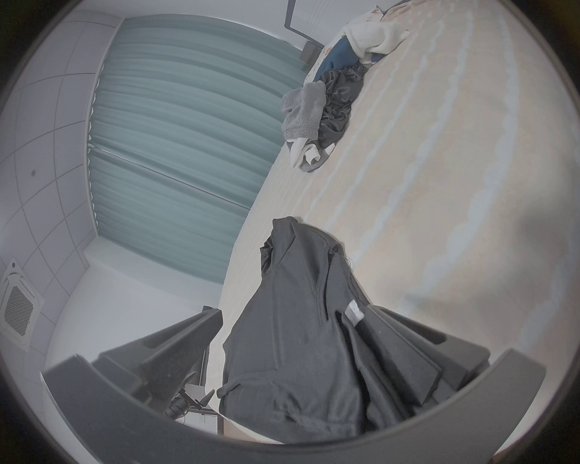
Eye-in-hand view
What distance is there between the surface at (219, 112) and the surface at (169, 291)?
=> Roughly 250.6 centimeters
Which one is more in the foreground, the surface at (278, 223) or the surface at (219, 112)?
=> The surface at (278, 223)
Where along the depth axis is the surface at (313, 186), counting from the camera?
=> Roughly 33.0 centimeters
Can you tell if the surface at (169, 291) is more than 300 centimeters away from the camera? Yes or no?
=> No
